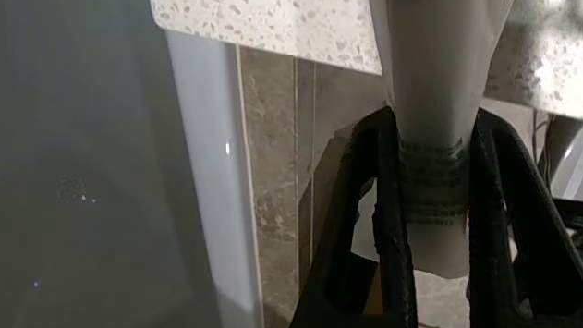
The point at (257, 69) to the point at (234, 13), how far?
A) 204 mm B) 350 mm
B)
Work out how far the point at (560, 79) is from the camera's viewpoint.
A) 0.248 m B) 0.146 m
A)
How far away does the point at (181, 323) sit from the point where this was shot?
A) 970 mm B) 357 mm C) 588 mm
A)
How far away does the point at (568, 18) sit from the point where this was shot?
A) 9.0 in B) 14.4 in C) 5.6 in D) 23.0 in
A)
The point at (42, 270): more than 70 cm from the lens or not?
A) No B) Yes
B)
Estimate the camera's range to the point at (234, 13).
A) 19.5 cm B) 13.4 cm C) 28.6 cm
C)
